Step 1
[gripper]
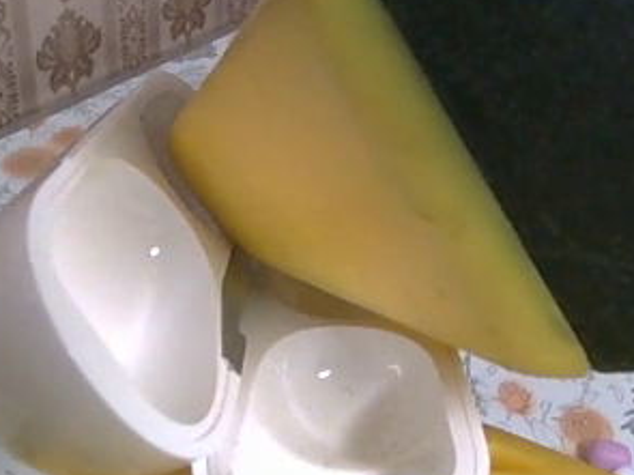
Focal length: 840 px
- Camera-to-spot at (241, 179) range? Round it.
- 7 cm
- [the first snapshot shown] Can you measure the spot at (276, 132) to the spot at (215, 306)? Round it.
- 2 cm
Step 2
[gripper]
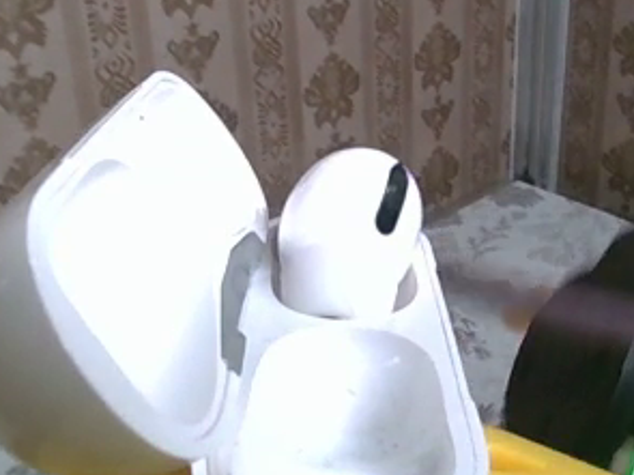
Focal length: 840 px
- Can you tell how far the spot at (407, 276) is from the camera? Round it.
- 9 cm
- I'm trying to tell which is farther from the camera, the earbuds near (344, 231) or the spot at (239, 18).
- the spot at (239, 18)
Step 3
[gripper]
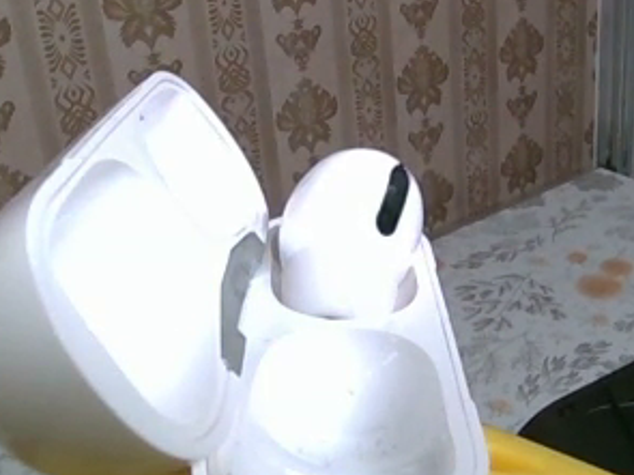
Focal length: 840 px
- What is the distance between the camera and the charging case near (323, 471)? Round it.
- 6 cm
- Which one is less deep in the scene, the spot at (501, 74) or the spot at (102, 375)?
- the spot at (102, 375)
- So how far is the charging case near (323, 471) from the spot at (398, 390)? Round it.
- 1 cm
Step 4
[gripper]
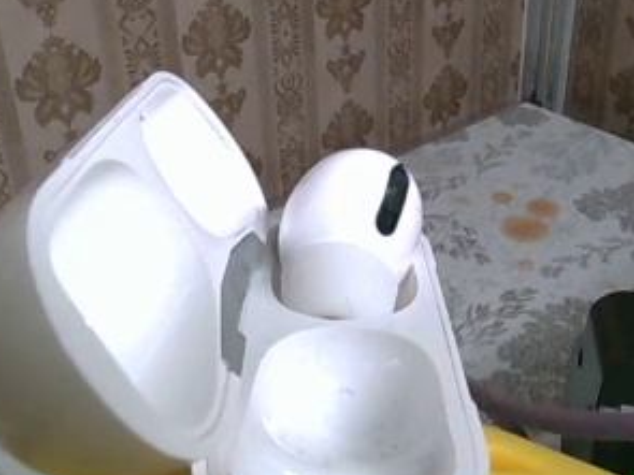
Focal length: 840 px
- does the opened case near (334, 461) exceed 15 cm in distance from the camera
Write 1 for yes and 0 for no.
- 0
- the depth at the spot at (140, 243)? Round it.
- 6 cm
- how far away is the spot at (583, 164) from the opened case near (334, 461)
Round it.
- 81 cm
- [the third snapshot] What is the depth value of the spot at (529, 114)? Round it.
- 96 cm
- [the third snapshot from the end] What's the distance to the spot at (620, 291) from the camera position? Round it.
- 20 cm
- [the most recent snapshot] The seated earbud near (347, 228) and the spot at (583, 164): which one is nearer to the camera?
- the seated earbud near (347, 228)
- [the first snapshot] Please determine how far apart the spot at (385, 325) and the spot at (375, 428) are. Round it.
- 1 cm
